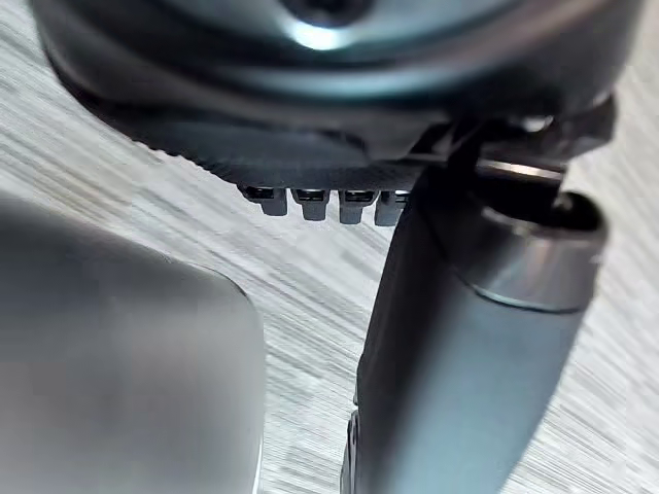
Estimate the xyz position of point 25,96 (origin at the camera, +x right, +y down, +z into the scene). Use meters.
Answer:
(-0.532, -0.281, 0.502)

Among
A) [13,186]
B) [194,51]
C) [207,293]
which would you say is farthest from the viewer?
[13,186]

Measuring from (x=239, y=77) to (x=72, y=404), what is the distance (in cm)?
11.7

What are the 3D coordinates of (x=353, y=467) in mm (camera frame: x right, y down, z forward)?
(3, 51, 77)

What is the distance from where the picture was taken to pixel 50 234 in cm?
9.3

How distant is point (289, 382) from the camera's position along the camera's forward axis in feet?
2.106

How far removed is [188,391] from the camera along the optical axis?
116 millimetres

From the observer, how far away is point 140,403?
89 mm

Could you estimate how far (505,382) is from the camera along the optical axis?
0.148 ft

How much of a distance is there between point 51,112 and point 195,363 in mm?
657

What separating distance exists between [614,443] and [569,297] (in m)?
1.359

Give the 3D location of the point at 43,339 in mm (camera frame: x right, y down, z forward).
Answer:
(-97, 25, 99)

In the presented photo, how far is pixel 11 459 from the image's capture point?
0.077m

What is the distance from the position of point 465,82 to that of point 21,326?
0.134 m

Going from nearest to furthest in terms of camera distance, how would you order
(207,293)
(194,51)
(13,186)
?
(194,51), (207,293), (13,186)

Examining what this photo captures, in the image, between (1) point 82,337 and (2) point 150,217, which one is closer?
(1) point 82,337

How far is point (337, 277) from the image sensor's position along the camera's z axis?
0.725 metres

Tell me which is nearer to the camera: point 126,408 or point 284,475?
point 126,408

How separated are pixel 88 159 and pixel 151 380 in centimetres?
62.1

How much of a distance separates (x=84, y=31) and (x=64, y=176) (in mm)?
658

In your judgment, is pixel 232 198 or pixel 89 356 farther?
pixel 232 198

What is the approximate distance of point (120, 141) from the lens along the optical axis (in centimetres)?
56.3

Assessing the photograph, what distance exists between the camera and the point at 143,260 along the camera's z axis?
0.443 feet
